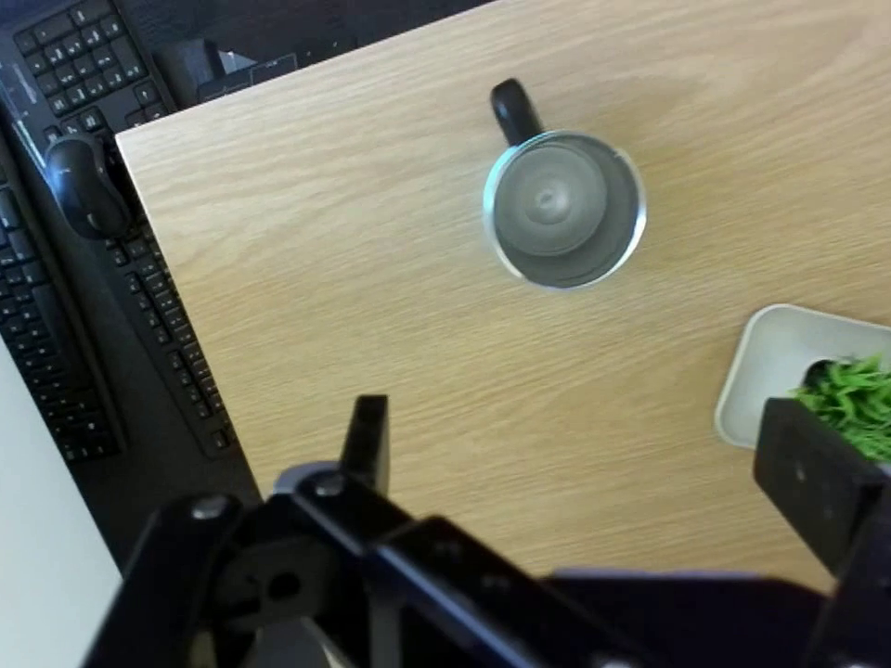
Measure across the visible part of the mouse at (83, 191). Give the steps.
Real size ≈ 5.2 cm
Endpoints: (57, 203), (110, 179)
Size in the image = √((110 − 57)² + (203 − 179)²) = 58 px
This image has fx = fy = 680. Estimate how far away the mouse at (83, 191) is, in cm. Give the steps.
Distance = focal length × real size / size in the image = 680 × 5.2 / 58 = 61.0 cm
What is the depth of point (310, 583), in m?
0.115
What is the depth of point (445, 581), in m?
0.086
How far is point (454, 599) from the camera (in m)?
0.083
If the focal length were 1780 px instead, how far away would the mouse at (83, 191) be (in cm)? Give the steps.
Distance = focal length × real size / size in the image = 1780 × 5.2 / 58 = 159.6 cm
